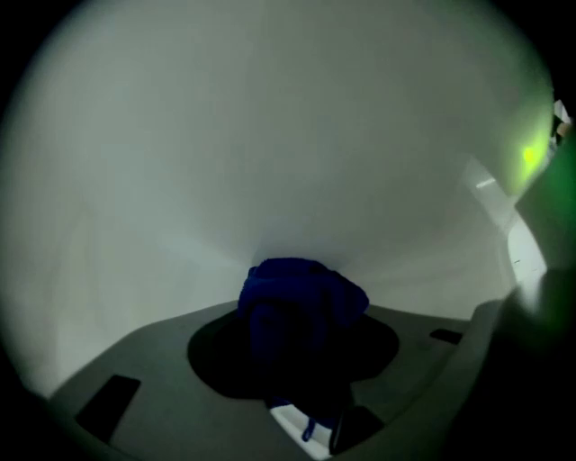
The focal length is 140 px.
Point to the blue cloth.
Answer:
(301, 298)

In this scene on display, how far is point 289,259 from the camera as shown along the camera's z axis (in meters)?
0.093
